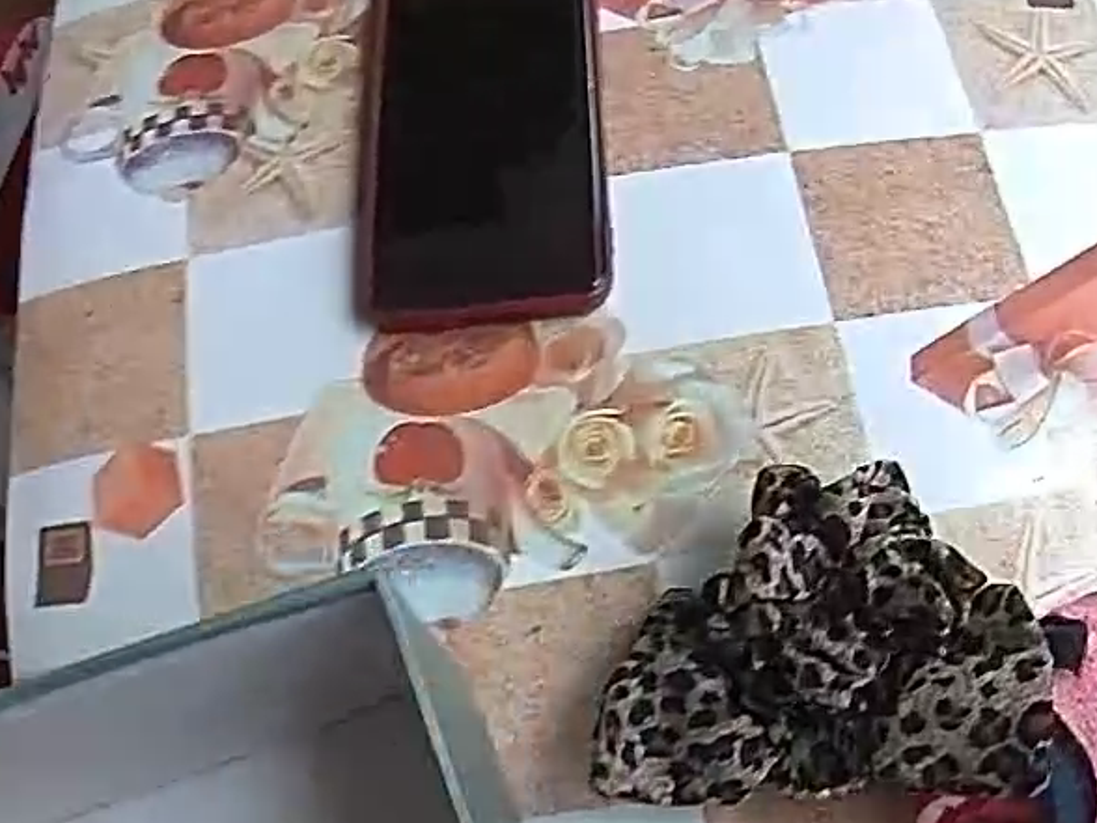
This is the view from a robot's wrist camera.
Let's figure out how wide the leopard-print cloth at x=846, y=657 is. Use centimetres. ~10.1 centimetres.
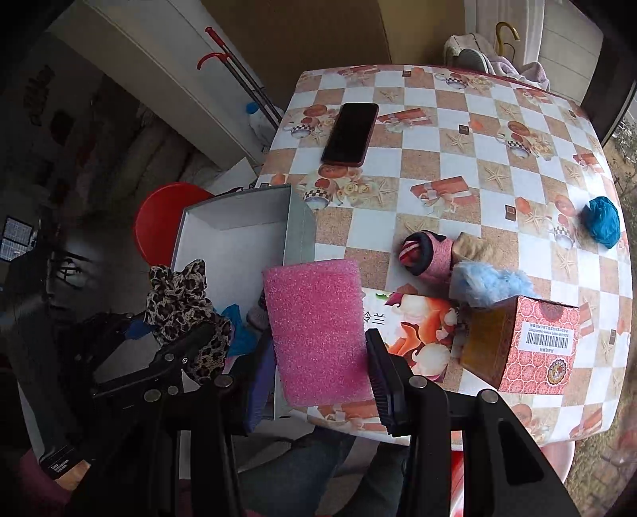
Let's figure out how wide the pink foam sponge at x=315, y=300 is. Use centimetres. ~4.1 centimetres.
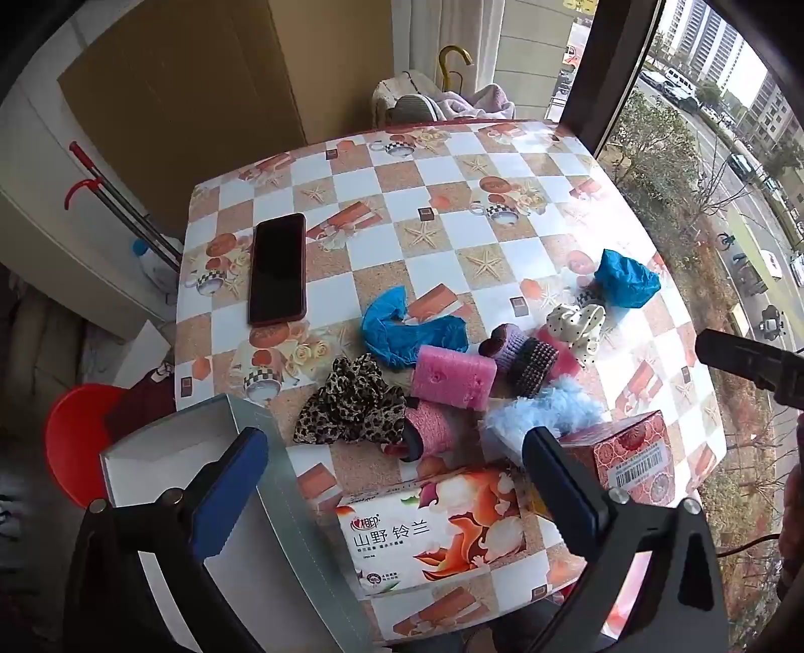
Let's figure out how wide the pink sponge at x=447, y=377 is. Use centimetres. ~4.9 centimetres.
